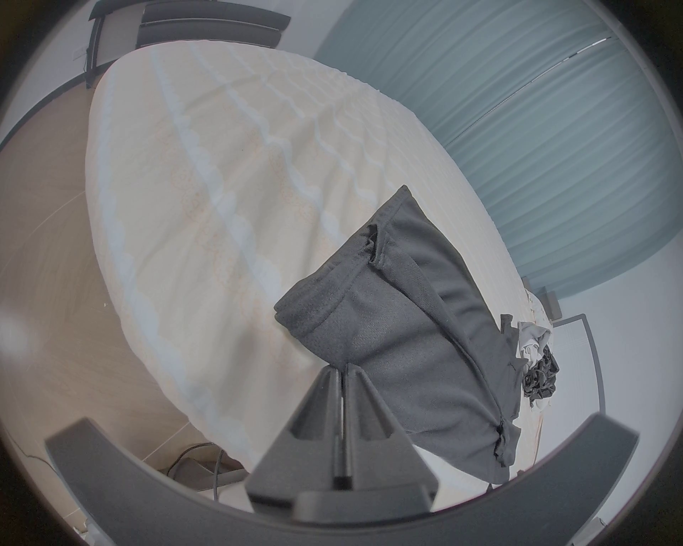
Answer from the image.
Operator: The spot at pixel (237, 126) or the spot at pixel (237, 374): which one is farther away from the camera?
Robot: spot at pixel (237, 126)
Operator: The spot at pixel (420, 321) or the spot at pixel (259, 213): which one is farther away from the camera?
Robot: spot at pixel (420, 321)
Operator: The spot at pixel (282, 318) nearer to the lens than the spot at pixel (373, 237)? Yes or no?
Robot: Yes
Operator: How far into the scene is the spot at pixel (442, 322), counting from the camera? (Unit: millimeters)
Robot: 183
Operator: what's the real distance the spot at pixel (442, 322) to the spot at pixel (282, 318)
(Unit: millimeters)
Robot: 167
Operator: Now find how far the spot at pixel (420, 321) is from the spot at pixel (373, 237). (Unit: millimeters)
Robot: 94
